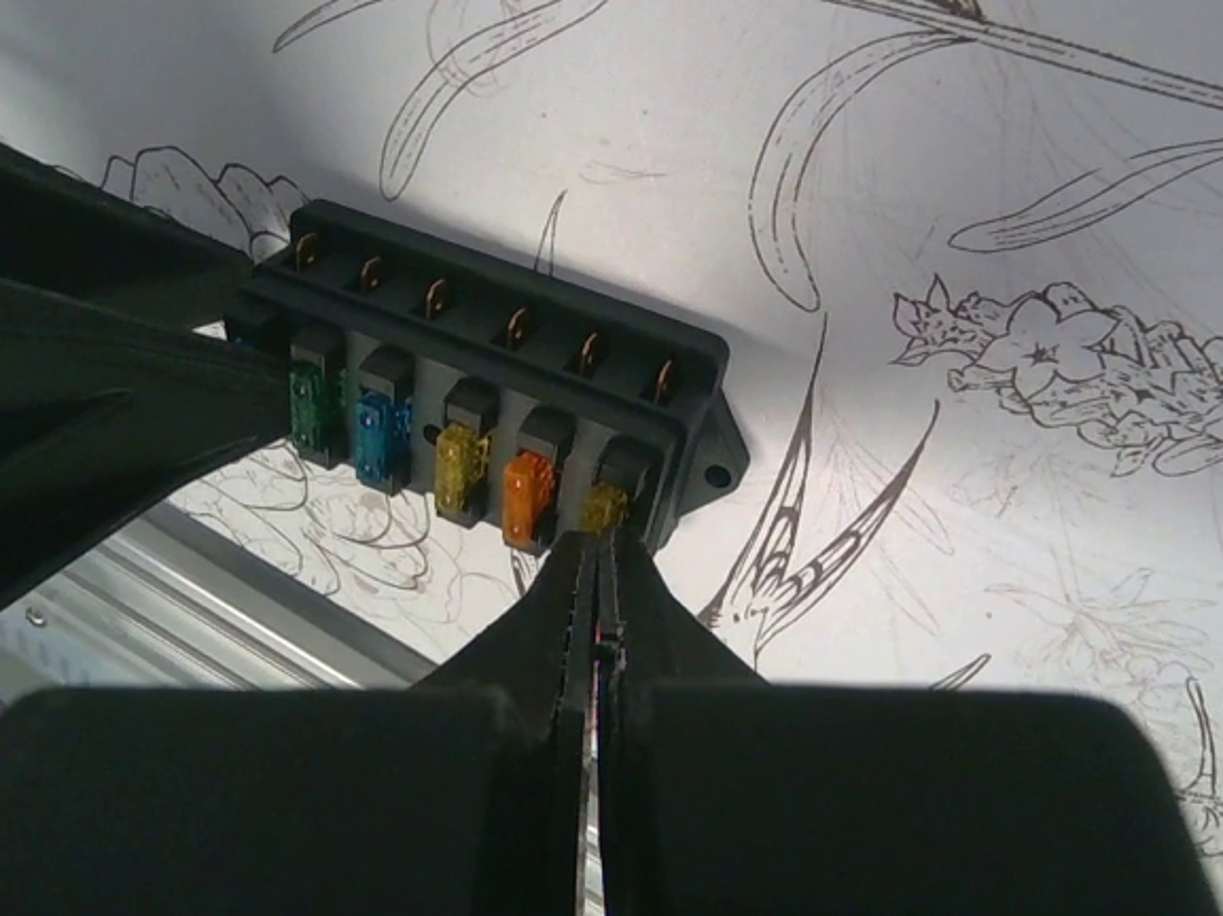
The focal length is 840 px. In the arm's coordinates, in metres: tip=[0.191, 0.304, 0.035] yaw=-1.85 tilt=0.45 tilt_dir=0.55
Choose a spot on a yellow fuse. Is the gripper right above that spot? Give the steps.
Yellow fuse: pixel (463, 452)
Going straight down, the gripper lands at: (640, 437)
Gap right in the picture ≈ -0.022 m
Gap up in the picture ≈ 0.015 m
Picture right, in the arm's axes = (cos(yaw), sin(yaw)) = (cos(-1.85), sin(-1.85)) = (-0.276, -0.961)
Picture up, in the arm's axes = (-sin(yaw), cos(yaw)) = (0.961, -0.276)
Move = gap right × picture right + gap up × picture up = -0.022 × (-0.276, -0.961) + 0.015 × (0.961, -0.276) = (0.020, 0.017) m
New position = tip + move = (0.191, 0.304) + (0.020, 0.017) = (0.211, 0.321) m
Distance to move = √(0.020² + 0.017²) = 0.026 m
Lined up (within 0.02 m)? 0.026 ≥ 0.02, so no
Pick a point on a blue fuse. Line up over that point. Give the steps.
Blue fuse: pixel (382, 452)
Going straight down, the gripper lands at: (640, 437)
Gap right in the picture ≈ -0.040 m
Gap up in the picture ≈ 0.009 m
Picture right, in the arm's axes = (cos(yaw), sin(yaw)) = (cos(-1.85), sin(-1.85)) = (-0.276, -0.961)
Picture up, in the arm's axes = (-sin(yaw), cos(yaw)) = (0.961, -0.276)
Move = gap right × picture right + gap up × picture up = -0.040 × (-0.276, -0.961) + 0.009 × (0.961, -0.276) = (0.020, 0.036) m
New position = tip + move = (0.191, 0.304) + (0.020, 0.036) = (0.211, 0.340) m
Distance to move = √(0.020² + 0.036²) = 0.041 m
Lined up before the move (within 0.02 m)? 0.041 ≥ 0.02, so no
